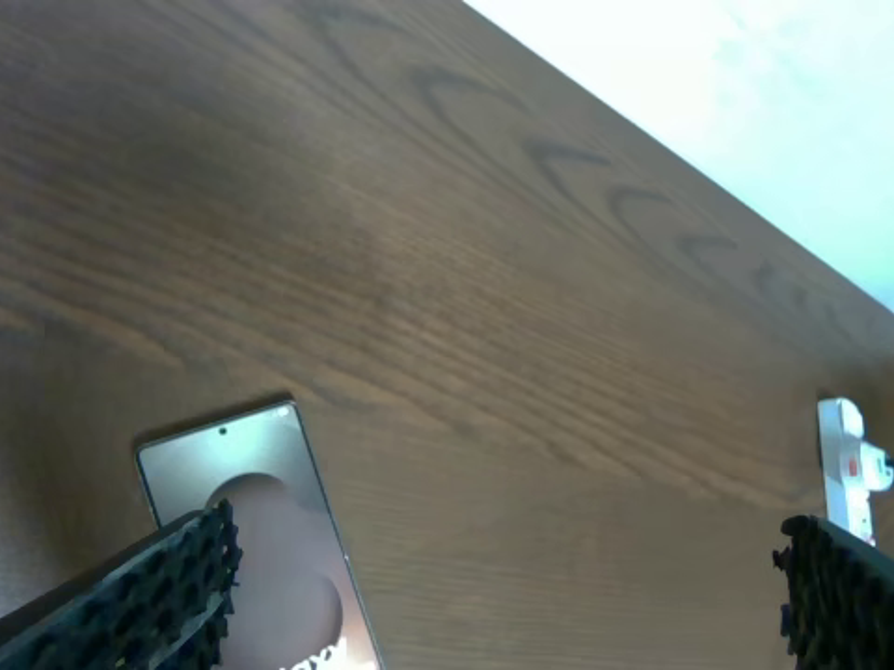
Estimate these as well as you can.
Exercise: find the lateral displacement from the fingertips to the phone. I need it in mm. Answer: Left 148 millimeters
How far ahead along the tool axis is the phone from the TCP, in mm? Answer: About 179 millimeters
